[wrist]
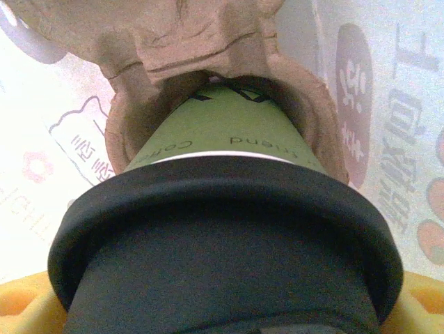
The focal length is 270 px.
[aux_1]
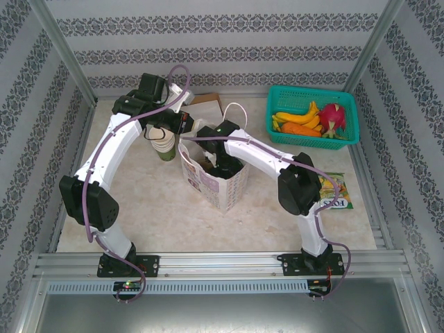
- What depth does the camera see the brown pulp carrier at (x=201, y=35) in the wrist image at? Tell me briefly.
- Around 3.9 inches.
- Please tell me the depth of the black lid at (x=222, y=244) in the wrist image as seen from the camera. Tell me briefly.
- Depth: 2.0 inches.
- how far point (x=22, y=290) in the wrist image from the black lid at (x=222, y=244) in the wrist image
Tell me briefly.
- About 2.3 inches.
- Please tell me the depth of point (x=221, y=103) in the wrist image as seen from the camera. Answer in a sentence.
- I'd estimate 3.8 inches.
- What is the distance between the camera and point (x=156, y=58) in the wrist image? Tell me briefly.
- Close to 4.1 inches.
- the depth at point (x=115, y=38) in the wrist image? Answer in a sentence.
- That's 4.0 inches.
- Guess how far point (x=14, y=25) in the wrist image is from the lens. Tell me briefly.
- Looks like 5.2 inches.
